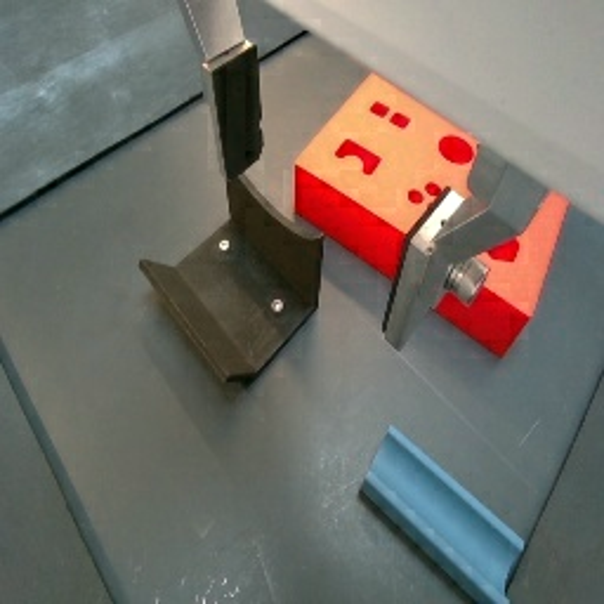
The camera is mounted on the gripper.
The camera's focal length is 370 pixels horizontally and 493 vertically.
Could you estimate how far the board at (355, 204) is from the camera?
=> 337 mm.
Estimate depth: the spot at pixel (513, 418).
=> 298 mm.
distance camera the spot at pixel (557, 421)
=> 297 mm.
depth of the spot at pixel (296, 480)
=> 274 mm.
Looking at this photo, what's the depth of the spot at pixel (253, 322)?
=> 327 mm.
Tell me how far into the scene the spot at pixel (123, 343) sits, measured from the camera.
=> 322 mm.
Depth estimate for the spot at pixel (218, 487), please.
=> 271 mm.
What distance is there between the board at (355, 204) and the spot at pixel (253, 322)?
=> 122 mm.
